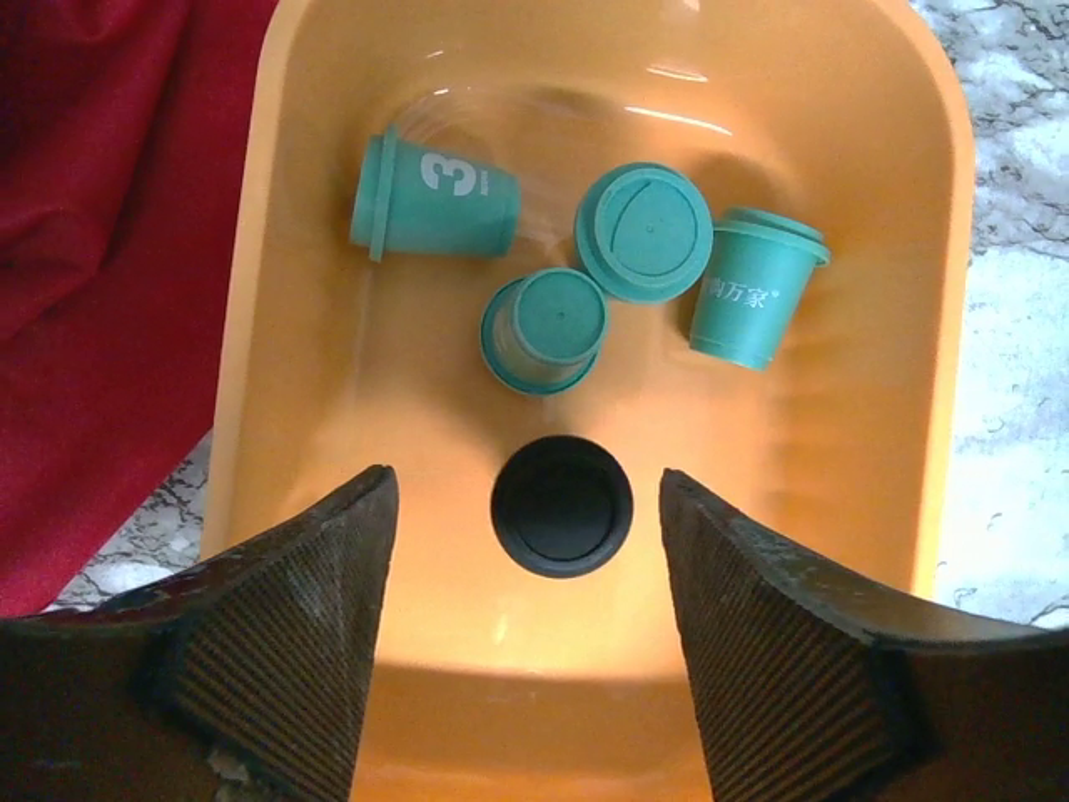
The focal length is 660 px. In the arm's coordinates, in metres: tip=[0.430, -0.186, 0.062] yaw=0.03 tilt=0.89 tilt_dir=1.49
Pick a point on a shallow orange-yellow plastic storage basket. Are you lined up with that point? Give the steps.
Shallow orange-yellow plastic storage basket: at (802, 503)
Where the gripper would land, going straight down: (502, 476)
Offset right in the picture ≈ 0.091 m
Offset up in the picture ≈ -0.012 m
Picture right, in the arm's axes = (cos(yaw), sin(yaw)) = (cos(0.03), sin(0.03)) = (1.000, 0.030)
Picture up, in the arm's axes = (-sin(yaw), cos(yaw)) = (-0.030, 1.000)
Move = offset right * picture right + offset up * picture up = 0.091 * (1.000, 0.030) + (-0.012) * (-0.030, 1.000) = (0.091, -0.009) m
Goal = tip + move = (0.430, -0.186) + (0.091, -0.009) = (0.521, -0.195) m
Length of the move = sqrt(0.091^2 + (-0.009)^2) = 0.091 m
Lined up (within 0.02 m)? 0.091 >= 0.02, so no
